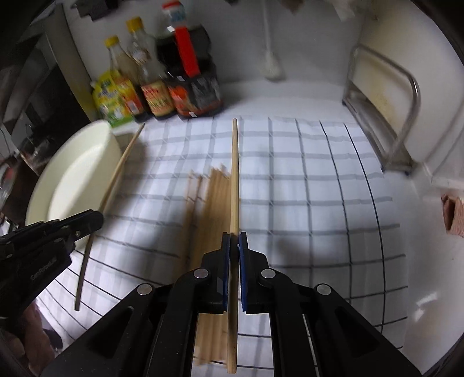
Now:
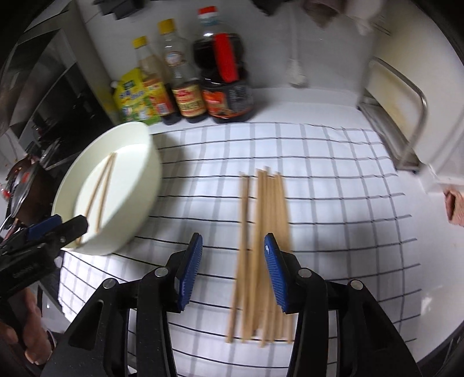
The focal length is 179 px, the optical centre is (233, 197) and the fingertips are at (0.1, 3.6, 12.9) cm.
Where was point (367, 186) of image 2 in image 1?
[343, 188]
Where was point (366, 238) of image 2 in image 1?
[337, 252]
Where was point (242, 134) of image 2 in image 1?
[203, 130]
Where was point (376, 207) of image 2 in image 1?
[353, 214]
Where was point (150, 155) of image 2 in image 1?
[104, 154]
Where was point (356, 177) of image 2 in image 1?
[331, 177]
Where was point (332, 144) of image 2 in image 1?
[303, 139]
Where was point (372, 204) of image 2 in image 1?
[348, 210]
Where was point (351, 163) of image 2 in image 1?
[326, 161]
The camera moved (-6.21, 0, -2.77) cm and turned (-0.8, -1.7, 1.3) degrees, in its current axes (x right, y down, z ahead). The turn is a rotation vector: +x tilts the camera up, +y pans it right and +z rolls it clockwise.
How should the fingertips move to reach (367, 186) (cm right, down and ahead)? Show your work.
Match in image 1: (343, 188)
Lens distortion: too large to triangulate
Estimated depth ~ 22.3 cm
Right of the camera ~ 21.3 cm
Down from the camera ~ -1.8 cm
Offset = (right, down, depth) - fingertips = (21.3, -1.8, 22.3) - (0.1, 3.6, 12.9) = (21.2, -5.4, 9.4) cm
If I closed now, would that point be between the fingertips? no
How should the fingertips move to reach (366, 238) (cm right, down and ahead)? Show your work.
Match in image 1: (337, 252)
Lens distortion: too large to triangulate
Estimated depth ~ 19.0 cm
Right of the camera ~ 18.3 cm
Down from the camera ~ 5.6 cm
Offset = (right, down, depth) - fingertips = (18.3, 5.6, 19.0) - (0.1, 3.6, 12.9) = (18.2, 2.0, 6.1) cm
If I closed now, would that point be between the fingertips? no
